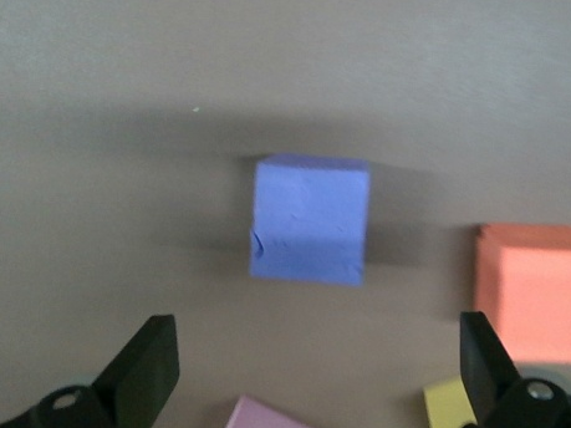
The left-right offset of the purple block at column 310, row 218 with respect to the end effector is 1.0 centimeters left.
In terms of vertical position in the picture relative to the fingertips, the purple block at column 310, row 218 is further up.
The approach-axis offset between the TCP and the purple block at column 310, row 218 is 8.8 centimeters.
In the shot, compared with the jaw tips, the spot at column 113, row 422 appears lower.
